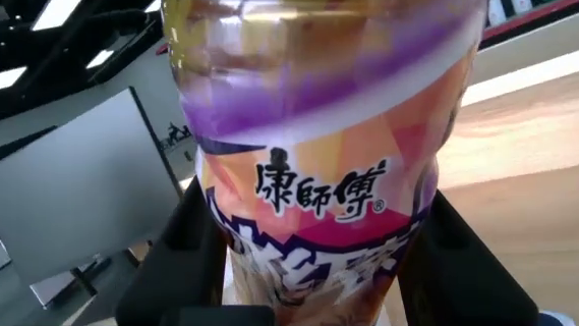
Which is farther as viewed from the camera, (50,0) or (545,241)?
(50,0)

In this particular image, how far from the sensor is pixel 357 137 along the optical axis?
0.201ft

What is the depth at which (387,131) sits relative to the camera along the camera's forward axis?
62mm

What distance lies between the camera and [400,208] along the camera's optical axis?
74 mm

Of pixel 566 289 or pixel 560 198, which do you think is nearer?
pixel 566 289

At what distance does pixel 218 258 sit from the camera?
0.09 metres

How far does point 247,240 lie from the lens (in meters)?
0.08

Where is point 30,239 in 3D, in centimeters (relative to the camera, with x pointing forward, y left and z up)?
(80.2, 63.0, -18.7)

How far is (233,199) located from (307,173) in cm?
1.9

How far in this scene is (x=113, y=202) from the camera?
703mm

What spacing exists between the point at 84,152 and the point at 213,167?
72.7 cm

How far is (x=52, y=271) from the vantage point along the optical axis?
816mm

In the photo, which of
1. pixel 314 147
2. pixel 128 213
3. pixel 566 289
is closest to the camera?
pixel 314 147

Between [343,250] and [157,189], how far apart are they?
0.65 m

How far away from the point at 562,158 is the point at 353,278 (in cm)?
48.5

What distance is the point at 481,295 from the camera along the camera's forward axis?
71mm

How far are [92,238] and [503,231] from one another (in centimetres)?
78.1

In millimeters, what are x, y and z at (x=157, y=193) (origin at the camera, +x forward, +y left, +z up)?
(666, 264, -60)

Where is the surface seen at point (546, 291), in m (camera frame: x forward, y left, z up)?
(0.318, -0.238, -0.119)

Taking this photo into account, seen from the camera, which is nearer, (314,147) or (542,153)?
(314,147)

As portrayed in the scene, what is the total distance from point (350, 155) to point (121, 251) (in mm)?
793

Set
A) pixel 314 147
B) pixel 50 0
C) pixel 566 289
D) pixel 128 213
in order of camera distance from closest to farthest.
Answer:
pixel 314 147, pixel 566 289, pixel 128 213, pixel 50 0

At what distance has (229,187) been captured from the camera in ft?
0.24
